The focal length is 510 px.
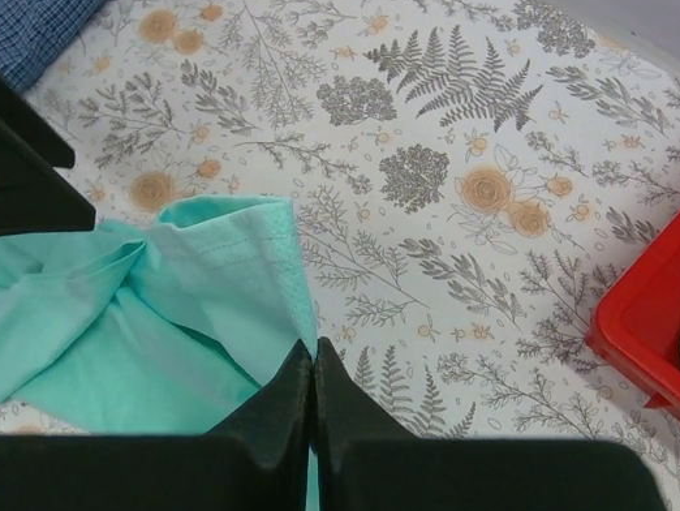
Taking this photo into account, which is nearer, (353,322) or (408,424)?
(408,424)

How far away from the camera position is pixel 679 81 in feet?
1.451

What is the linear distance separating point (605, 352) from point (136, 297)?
34.9 cm

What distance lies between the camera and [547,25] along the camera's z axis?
0.472m

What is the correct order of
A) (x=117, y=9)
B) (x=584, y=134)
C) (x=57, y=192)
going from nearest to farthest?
(x=57, y=192), (x=584, y=134), (x=117, y=9)

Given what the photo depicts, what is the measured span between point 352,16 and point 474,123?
0.527ft

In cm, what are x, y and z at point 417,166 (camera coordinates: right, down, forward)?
(6.5, -7.5, 43.8)

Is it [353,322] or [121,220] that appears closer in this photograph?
[353,322]

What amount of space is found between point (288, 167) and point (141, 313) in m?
0.174

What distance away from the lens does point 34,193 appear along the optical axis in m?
0.221

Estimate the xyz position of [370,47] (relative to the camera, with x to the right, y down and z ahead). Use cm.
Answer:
(2.8, -19.1, 48.1)

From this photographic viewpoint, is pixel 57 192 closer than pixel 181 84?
Yes

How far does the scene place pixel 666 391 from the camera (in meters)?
0.295

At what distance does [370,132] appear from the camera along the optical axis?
0.452 m

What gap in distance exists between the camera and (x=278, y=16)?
0.502 m

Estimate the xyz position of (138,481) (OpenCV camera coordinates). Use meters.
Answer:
(-0.013, 0.014, 0.031)

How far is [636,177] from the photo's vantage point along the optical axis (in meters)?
0.418

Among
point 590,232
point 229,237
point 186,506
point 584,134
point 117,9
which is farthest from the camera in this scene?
point 117,9

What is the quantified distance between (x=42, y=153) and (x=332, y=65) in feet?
0.897

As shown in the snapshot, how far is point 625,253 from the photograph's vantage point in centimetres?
39.9

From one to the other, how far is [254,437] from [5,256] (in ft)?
1.369

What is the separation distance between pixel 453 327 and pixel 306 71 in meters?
0.268

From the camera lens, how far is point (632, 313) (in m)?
0.378
